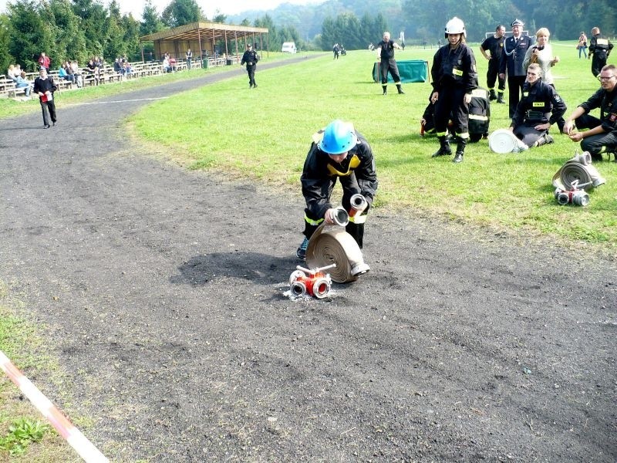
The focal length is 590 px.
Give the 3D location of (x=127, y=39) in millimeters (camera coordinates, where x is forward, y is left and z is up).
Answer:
(66438, 20442, 21663)

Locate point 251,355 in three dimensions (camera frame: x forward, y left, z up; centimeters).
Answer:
(493, 48, -104)

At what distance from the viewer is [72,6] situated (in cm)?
5741

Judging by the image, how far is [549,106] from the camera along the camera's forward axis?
11.7m

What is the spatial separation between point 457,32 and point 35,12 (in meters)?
39.3

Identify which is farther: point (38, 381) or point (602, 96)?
point (602, 96)

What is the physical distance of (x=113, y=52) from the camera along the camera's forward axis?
57.5m

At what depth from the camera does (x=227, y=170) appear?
1227 centimetres

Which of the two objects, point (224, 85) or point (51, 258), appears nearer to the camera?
point (51, 258)

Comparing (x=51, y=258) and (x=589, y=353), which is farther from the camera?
(x=51, y=258)

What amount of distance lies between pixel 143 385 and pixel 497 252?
4.42m

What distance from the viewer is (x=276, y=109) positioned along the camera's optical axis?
69.8 ft

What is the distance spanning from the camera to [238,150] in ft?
46.0

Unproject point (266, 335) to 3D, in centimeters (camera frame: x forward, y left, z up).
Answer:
(525, 38, -93)

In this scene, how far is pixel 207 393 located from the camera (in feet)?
14.5

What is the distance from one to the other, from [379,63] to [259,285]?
935 inches

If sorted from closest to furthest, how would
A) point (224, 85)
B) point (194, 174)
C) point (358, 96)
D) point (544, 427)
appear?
point (544, 427)
point (194, 174)
point (358, 96)
point (224, 85)

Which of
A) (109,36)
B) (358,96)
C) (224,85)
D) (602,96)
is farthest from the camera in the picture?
(109,36)

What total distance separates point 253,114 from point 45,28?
28493 mm

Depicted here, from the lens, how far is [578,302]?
566cm

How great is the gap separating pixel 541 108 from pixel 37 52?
127ft

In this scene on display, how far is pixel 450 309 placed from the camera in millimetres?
5570

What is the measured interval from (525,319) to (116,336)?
3.73 meters
